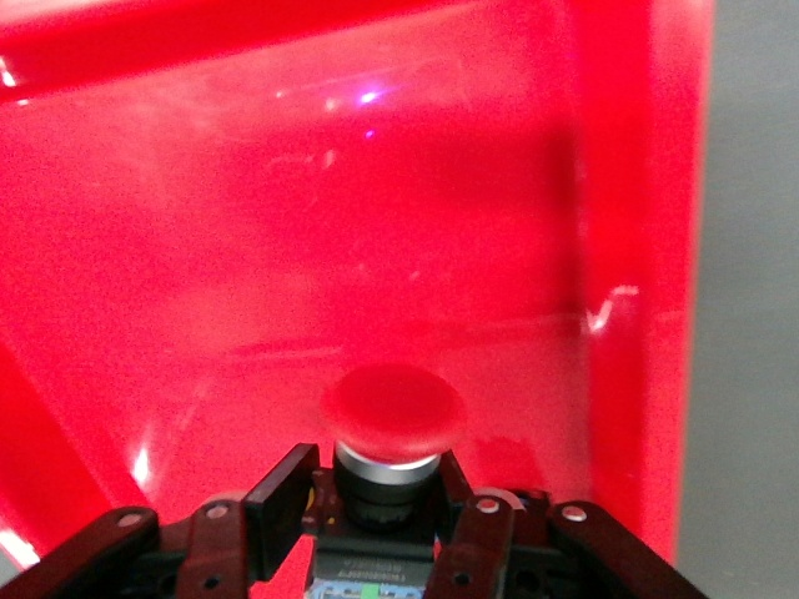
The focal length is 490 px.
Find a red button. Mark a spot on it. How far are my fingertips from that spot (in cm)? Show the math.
Where the fingertips would meet: at (373, 487), depth: about 16.4 cm
Red button: at (395, 412), depth: about 13.1 cm
Forward = object depth - fingertip depth = 13.1 - 16.4 = -3.3 cm
Right of the fingertips: about 0.8 cm
Down from the fingertips: about -3.3 cm
Straight-line distance = sqrt(forward^2 + right^2 + down^2) = sqrt((-3.3)^2 + 0.8^2 + (-3.3)^2) = 4.7 cm
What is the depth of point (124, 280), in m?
0.175
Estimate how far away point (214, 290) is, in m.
0.178
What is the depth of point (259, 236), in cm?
16.9
